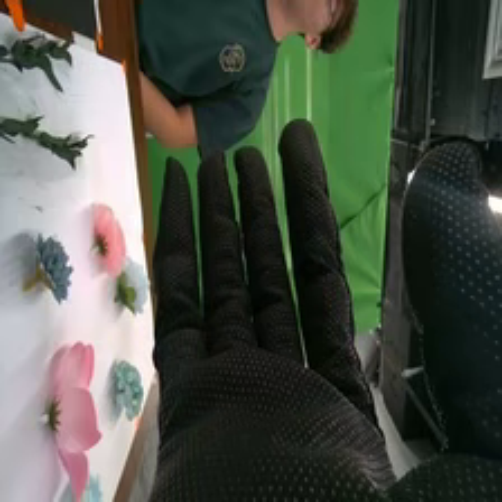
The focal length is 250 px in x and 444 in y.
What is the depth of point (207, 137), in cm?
76.0
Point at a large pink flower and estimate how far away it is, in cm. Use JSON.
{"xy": [75, 413], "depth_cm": 20.4}
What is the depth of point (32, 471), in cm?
19.4
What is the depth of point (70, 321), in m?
0.239
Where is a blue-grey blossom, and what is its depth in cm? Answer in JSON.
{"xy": [52, 267], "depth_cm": 19.3}
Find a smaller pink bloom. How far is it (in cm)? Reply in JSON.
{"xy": [110, 238], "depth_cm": 28.0}
